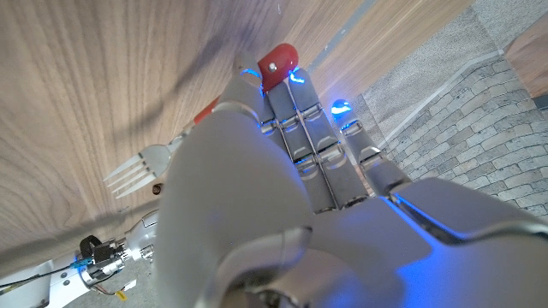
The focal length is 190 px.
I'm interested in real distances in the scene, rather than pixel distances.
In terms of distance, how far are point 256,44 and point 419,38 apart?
1.141 feet

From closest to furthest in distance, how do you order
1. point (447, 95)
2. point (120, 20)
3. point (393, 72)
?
point (120, 20) → point (447, 95) → point (393, 72)

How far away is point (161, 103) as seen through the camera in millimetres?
187

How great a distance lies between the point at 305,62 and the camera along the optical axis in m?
0.24

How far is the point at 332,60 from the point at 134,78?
238 millimetres

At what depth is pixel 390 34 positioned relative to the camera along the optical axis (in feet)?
0.93

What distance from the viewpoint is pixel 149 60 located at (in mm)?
142

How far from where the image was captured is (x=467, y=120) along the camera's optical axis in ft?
1.25

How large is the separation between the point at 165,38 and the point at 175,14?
0.060 ft

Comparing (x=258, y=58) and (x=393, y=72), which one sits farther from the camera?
(x=393, y=72)

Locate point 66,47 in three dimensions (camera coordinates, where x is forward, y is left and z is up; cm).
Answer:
(11.2, 12.3, 6.3)

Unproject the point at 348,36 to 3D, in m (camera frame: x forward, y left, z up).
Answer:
(0.236, -0.091, 0.146)

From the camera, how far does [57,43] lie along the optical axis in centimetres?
10.9

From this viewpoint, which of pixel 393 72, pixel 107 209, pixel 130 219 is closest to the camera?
pixel 107 209

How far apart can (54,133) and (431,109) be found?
0.59 metres

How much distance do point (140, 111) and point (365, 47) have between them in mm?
301

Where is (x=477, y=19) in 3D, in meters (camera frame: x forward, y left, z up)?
(0.347, -0.370, 0.242)

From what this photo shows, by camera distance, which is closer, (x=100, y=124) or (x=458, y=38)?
(x=100, y=124)

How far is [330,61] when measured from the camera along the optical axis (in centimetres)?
26.8

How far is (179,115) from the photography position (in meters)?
0.21

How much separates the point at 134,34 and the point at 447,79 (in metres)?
0.53

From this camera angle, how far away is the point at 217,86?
204 millimetres

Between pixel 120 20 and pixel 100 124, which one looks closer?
pixel 120 20
